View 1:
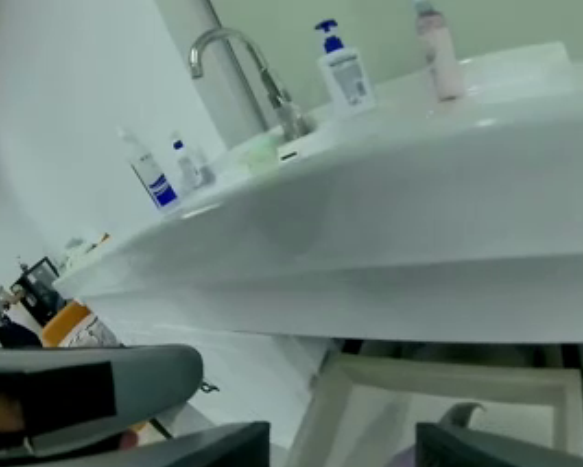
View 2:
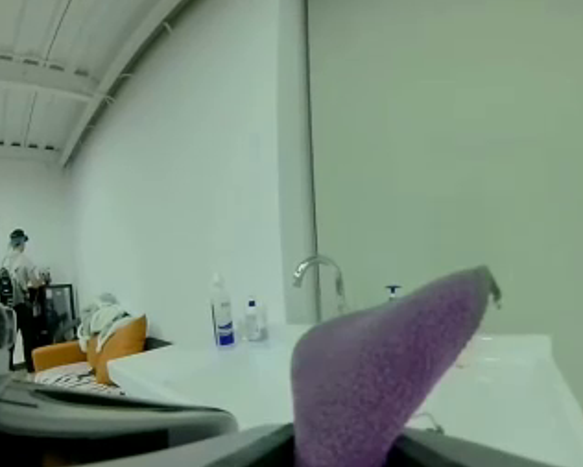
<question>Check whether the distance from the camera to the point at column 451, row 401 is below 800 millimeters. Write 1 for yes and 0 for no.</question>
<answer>1</answer>
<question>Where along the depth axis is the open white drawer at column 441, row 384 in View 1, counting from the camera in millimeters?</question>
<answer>215 millimeters.</answer>
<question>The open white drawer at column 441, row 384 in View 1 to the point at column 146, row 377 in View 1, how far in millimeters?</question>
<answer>250 millimeters.</answer>
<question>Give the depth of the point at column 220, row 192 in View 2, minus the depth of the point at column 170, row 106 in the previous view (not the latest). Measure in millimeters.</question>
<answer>366 millimeters.</answer>
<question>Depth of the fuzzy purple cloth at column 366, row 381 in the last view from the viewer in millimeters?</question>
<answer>79 millimeters.</answer>
